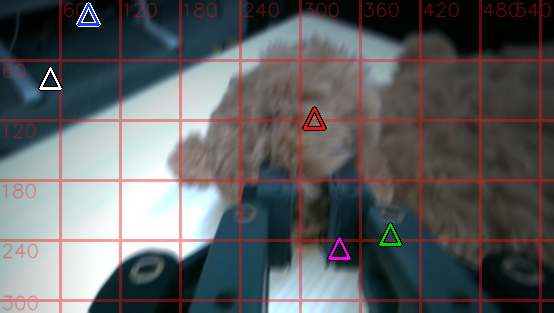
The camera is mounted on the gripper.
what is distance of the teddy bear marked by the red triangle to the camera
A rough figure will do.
9 cm from the camera.
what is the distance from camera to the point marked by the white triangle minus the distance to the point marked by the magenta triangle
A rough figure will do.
by 136 cm
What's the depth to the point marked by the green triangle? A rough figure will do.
Somewhere near 6 cm.
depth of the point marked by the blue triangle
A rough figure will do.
The point marked by the blue triangle sits about 187 cm away.
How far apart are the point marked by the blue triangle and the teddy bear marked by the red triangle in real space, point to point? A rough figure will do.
Just about 238 cm.
